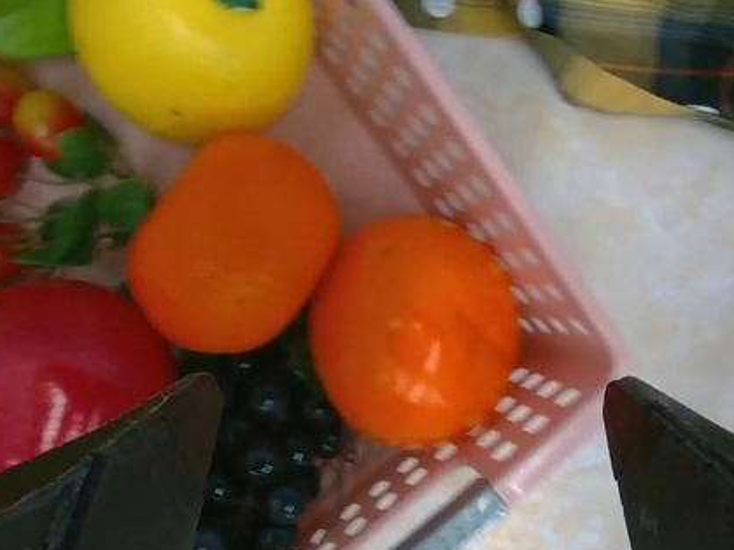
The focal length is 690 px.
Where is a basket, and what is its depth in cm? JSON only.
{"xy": [405, 149], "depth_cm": 26.7}
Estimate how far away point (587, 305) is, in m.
0.23
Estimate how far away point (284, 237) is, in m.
0.22
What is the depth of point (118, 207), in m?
0.25
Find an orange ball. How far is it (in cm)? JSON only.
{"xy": [412, 310], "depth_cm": 22.7}
